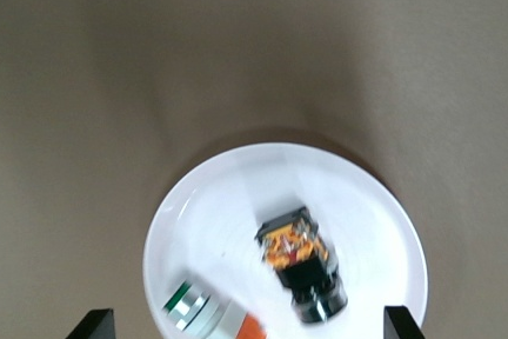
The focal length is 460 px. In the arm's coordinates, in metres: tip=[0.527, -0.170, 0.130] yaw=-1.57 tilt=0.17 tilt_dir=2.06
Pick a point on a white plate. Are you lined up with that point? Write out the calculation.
White plate: at (207, 223)
Spot straight below the gripper: (292, 200)
Gap right in the picture ≈ -0.057 m
Gap up in the picture ≈ -0.018 m
Picture right, in the arm's axes = (cos(yaw), sin(yaw)) = (cos(-1.57), sin(-1.57)) = (0.001, -1.000)
Picture up, in the arm's axes = (-sin(yaw), cos(yaw)) = (1.000, 0.001)
Move = gap right × picture right + gap up × picture up = -0.057 × (0.001, -1.000) + (-0.018) × (1.000, 0.001) = (-0.018, 0.057) m
Goal = tip + move = (0.527, -0.170) + (-0.018, 0.057) = (0.509, -0.113) m
Distance to move = √((-0.018)² + 0.057²) = 0.060 m
Lined up (within 0.02 m)? 0.060 ≥ 0.02, so no
